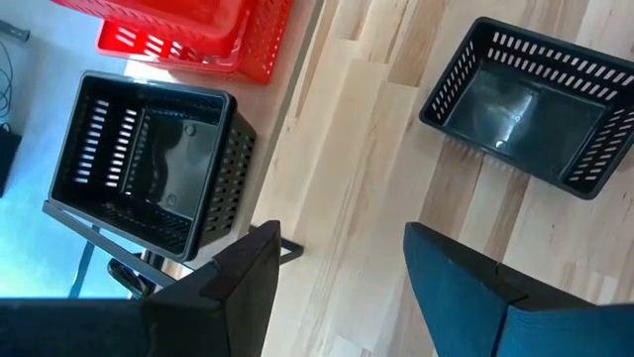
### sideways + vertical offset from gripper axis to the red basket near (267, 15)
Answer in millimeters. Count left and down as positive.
(+49, -90)

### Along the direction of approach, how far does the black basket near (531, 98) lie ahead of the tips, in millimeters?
236

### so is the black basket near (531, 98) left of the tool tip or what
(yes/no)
no

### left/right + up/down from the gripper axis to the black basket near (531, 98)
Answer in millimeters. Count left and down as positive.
(-204, -24)

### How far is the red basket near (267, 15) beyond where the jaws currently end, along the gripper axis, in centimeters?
16.8

